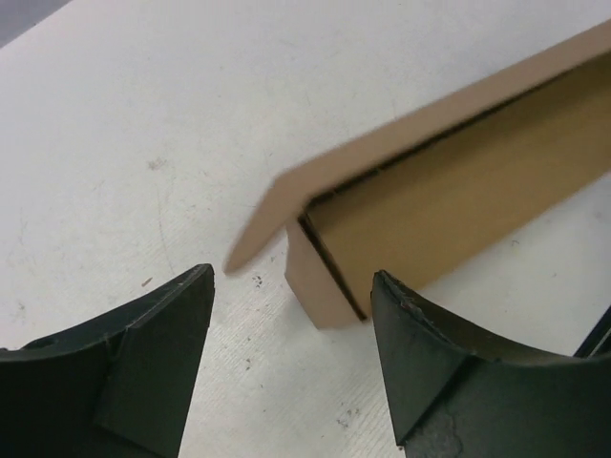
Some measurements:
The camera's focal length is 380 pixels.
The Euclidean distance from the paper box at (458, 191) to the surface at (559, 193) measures 6.2 cm.
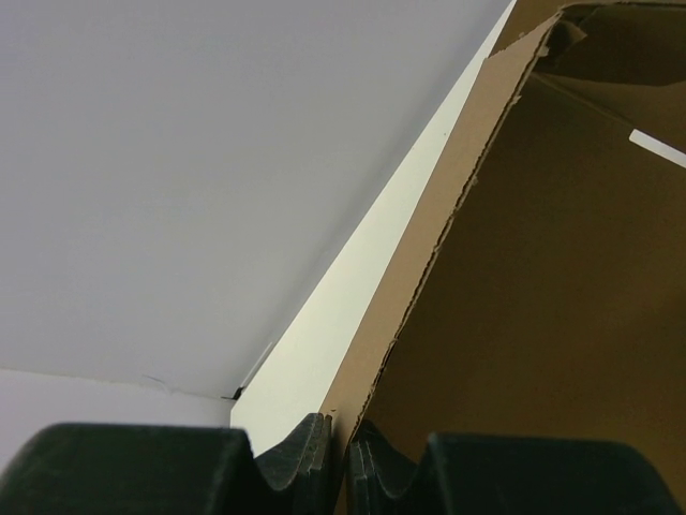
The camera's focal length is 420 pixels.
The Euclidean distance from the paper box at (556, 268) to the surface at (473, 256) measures 3.9 cm.
